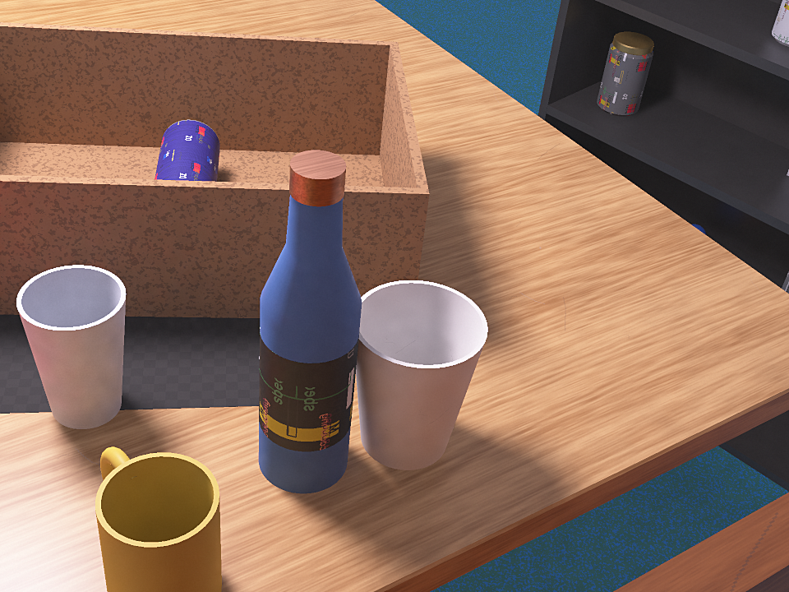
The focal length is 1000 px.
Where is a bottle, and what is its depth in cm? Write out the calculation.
Pixel: (309, 335)
Opposite edges: (259, 319), (359, 324)
Span in pixels = sqrt((359 - 259)^2 + (324 - 319)^2) = 100 px
True span ≈ 5.8 cm
Distance from the camera = focal length * true span / span in pixels = 1000 * 5.8 / 100 = 58.0 cm
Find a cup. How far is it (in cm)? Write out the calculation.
Pixel: (411, 393)
Opposite edges: (412, 469), (427, 282)
Span in pixels = sqrt((427 - 412)^2 + (469 - 282)^2) = 188 px
True span ≈ 12.7 cm
Distance from the camera = focal length * true span / span in pixels = 1000 * 12.7 / 188 = 67.6 cm
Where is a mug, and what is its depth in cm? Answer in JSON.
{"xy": [155, 515], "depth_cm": 59.0}
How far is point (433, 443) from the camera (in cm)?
66.3
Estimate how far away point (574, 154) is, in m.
1.039
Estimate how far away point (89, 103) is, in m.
0.933
